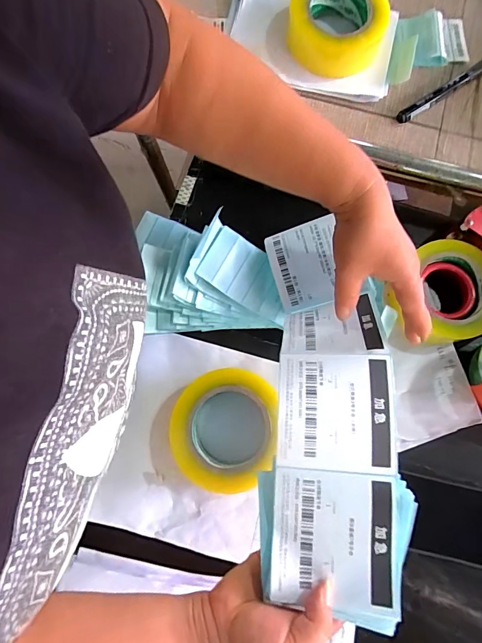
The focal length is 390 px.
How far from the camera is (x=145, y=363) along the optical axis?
1.535 feet

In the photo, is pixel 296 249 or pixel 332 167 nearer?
pixel 332 167

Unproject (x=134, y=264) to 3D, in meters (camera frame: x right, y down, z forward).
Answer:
(-0.069, -0.038, 0.262)

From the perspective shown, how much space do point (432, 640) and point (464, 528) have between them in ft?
0.369

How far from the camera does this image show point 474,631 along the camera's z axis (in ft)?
1.380

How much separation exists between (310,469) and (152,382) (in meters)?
0.209

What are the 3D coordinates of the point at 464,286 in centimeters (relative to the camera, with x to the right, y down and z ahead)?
(26.5, -4.3, 44.8)

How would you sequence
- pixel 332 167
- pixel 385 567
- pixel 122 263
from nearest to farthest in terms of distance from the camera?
pixel 122 263, pixel 332 167, pixel 385 567

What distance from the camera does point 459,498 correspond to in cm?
43.6

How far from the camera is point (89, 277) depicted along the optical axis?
23.0 cm

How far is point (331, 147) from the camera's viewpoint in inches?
11.14

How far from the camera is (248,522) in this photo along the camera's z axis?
44.1cm

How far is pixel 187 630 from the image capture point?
322 millimetres

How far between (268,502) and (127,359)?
187mm

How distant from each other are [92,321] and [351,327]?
0.834 feet

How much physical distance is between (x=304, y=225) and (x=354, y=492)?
11.05 inches

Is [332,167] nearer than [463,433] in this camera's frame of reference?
Yes

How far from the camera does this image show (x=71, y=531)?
10.14 inches

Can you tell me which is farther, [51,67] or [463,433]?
[463,433]

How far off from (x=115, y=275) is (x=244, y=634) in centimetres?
27.8

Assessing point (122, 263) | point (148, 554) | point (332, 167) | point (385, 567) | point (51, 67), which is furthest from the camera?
point (148, 554)

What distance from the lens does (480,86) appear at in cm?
48.6

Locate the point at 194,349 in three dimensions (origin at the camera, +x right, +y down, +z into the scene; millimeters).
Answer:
(-54, 31, 474)
